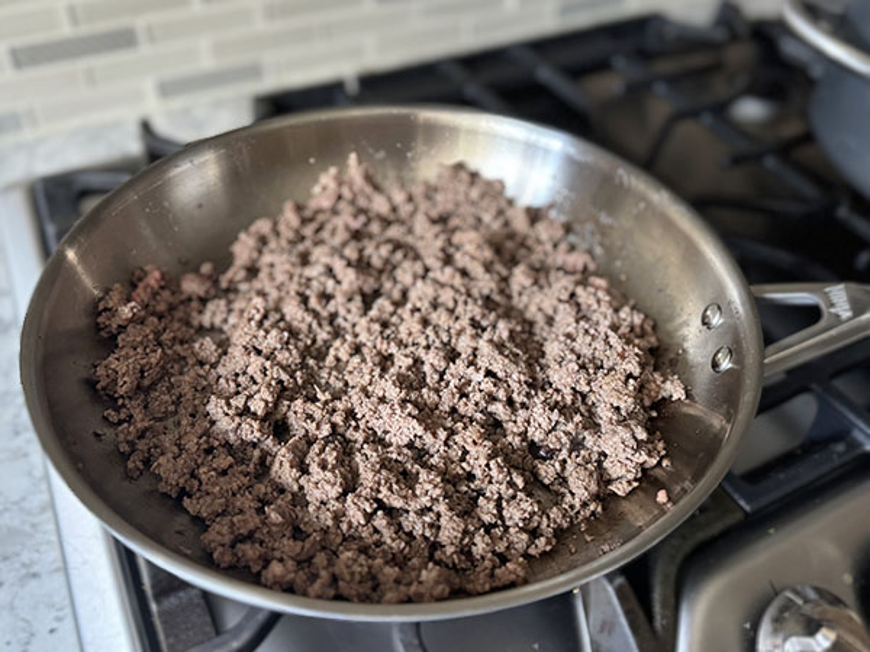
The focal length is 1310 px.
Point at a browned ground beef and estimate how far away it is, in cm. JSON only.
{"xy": [387, 391], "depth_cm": 52.1}
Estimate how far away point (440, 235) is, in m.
0.591
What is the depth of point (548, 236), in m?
0.593
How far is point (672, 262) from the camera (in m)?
0.568
